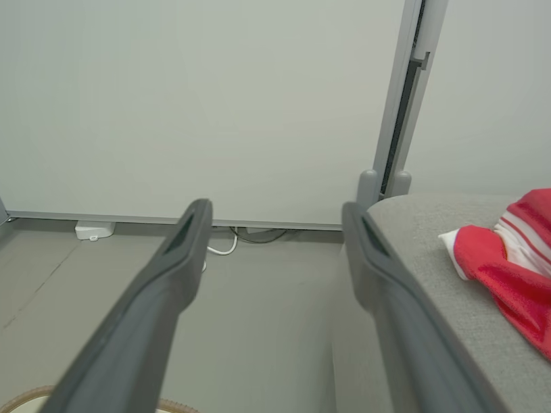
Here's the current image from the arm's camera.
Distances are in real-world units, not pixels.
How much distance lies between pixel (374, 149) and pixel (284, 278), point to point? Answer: 36.5 cm
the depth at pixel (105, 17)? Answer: 59.3 cm
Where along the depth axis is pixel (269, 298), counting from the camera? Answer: 74.6 cm
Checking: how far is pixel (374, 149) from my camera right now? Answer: 72.0 cm
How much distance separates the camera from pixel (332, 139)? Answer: 71.1 cm
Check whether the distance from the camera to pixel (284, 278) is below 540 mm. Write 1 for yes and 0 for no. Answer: 0
